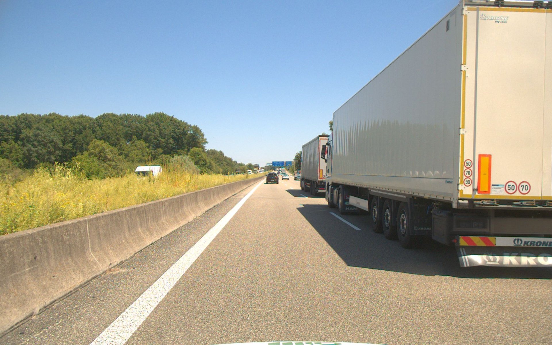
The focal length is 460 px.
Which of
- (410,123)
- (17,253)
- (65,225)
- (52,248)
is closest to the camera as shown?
(17,253)

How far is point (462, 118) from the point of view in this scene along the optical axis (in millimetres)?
6939

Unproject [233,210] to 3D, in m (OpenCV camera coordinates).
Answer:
(-1.95, 1.61, 19.23)

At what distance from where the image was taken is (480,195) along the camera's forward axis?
6288 mm

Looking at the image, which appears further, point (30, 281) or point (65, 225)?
point (65, 225)

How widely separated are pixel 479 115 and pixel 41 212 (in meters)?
6.12

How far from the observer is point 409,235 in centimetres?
971

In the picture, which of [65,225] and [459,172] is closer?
[65,225]

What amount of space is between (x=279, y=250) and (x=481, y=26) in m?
5.26

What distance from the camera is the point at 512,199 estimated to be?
5832mm

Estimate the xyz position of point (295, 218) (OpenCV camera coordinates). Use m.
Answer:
(0.52, 1.61, 16.23)

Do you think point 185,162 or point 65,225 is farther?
point 185,162

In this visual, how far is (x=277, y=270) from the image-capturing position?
24.2 feet

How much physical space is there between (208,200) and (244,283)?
544 inches

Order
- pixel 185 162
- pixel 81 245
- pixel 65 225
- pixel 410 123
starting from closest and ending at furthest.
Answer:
1. pixel 65 225
2. pixel 81 245
3. pixel 410 123
4. pixel 185 162

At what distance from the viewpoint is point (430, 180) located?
8283 millimetres

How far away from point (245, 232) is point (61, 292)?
6.97m

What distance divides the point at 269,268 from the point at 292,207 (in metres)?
13.6

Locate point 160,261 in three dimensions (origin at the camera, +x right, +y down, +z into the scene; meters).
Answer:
(-2.08, 1.51, 8.03)

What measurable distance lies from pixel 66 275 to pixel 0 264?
1239 mm

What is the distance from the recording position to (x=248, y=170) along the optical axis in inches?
2478

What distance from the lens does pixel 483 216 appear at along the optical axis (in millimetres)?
6881

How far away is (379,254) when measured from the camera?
903 centimetres
